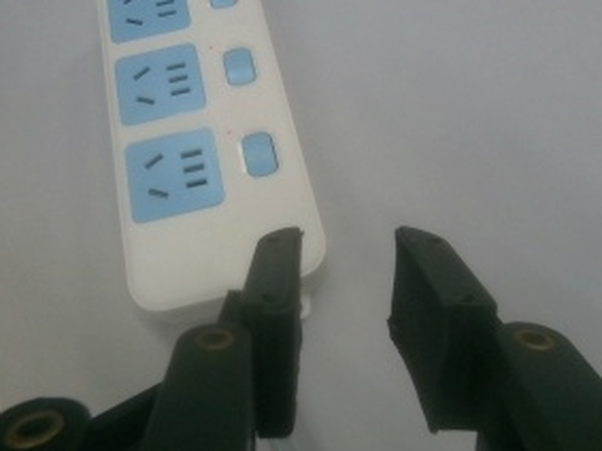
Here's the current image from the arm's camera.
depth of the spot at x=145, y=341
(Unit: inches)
approximately 7.2 inches

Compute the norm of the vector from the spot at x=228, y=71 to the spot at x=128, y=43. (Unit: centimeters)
approximately 4.6 centimeters

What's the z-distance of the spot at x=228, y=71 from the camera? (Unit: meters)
approximately 0.189 meters

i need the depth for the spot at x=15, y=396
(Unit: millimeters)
approximately 177 millimeters

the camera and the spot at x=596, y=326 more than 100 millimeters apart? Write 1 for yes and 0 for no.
1

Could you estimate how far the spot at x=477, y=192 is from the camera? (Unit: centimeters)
approximately 19.7 centimeters

